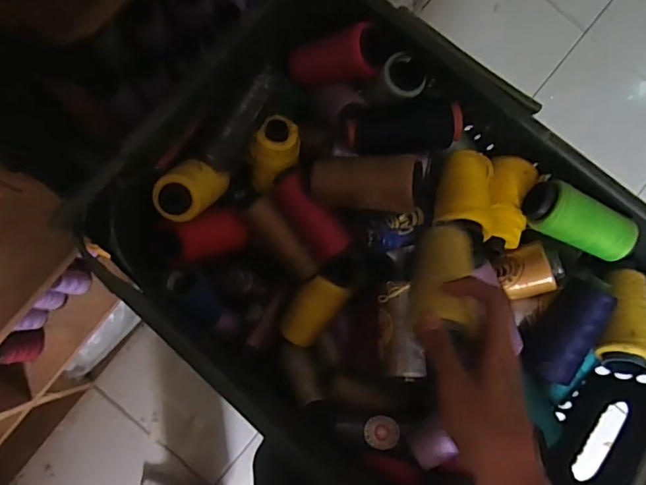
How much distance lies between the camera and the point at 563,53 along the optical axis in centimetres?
134.8

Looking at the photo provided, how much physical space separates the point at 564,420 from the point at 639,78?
4.281 feet

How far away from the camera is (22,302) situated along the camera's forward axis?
560mm

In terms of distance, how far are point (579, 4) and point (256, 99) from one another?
132.5 cm

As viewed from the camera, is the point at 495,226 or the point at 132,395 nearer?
the point at 495,226

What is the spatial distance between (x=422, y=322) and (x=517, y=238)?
209 millimetres

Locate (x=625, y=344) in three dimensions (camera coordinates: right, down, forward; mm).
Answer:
(298, 101, 483)

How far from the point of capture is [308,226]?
536 mm

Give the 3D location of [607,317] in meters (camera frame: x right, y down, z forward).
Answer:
(0.288, 0.076, 0.496)

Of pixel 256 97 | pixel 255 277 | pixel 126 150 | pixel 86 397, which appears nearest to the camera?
pixel 126 150

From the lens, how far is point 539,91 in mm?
1381

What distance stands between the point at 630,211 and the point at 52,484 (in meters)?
1.282

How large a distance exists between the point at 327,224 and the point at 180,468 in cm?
89.8

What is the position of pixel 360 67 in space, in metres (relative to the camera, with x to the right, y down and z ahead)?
(0.038, -0.176, 0.493)

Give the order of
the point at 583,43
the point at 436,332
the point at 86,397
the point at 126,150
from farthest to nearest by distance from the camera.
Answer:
the point at 583,43
the point at 86,397
the point at 126,150
the point at 436,332

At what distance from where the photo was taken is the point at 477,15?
1.371m

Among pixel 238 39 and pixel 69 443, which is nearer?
pixel 238 39

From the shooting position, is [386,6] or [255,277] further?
[255,277]

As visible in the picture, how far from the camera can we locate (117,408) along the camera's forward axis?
1156mm

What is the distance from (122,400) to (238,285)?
0.742 metres

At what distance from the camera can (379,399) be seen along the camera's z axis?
1.786 ft

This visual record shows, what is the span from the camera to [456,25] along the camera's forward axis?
138.2cm

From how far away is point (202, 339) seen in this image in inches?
23.74
